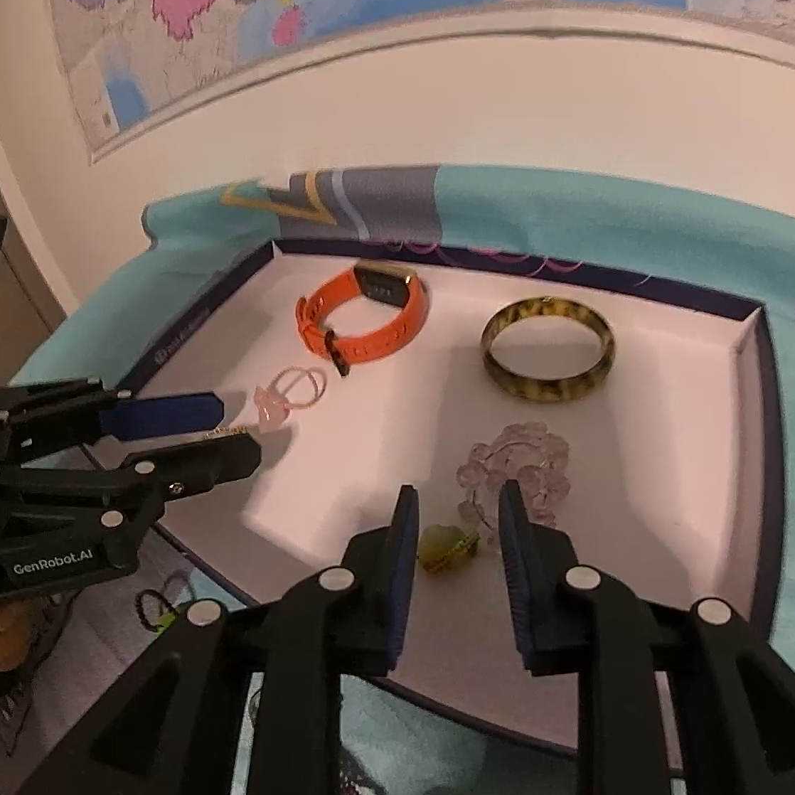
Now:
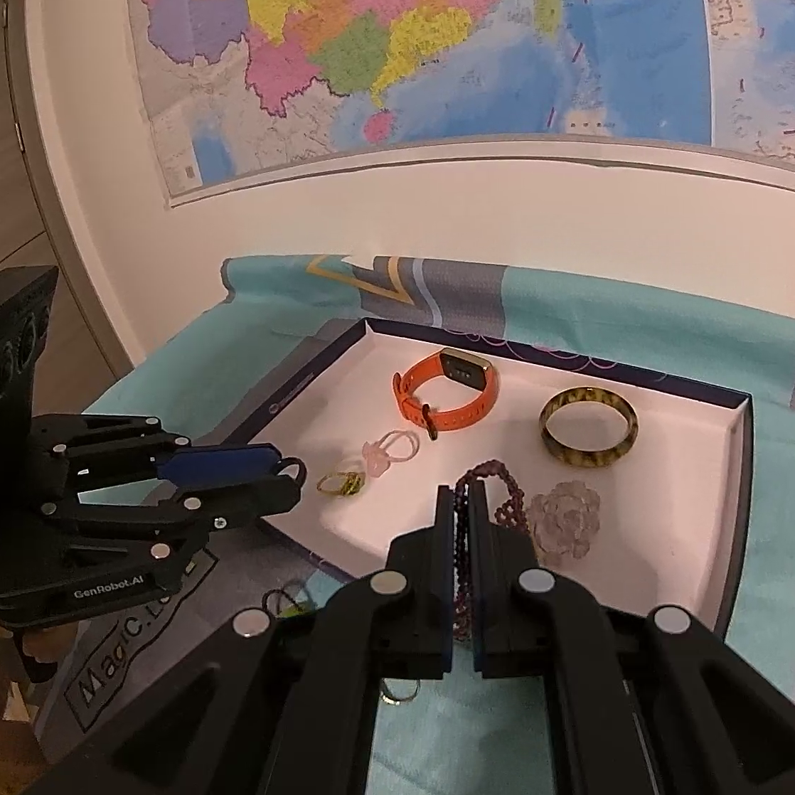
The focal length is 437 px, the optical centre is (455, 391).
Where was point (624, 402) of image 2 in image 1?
[595, 315]
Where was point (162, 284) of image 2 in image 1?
[94, 247]
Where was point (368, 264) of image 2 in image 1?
[284, 184]
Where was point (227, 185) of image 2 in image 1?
[142, 126]
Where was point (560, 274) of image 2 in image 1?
[506, 168]
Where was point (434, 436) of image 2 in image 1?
[344, 372]
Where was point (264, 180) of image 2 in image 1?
[175, 111]
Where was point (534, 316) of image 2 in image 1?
[476, 221]
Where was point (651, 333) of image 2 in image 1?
[624, 233]
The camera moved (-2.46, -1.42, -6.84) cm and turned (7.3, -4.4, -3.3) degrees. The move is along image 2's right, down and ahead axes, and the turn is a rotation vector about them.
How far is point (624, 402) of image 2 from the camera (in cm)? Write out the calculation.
Same point in image 1: (595, 315)
Lens distortion: too large to triangulate
Estimated depth ≈ 26.5 cm
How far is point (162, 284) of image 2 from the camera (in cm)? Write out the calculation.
Same point in image 1: (94, 247)
Lens distortion: too large to triangulate
Estimated depth ≈ 79.3 cm
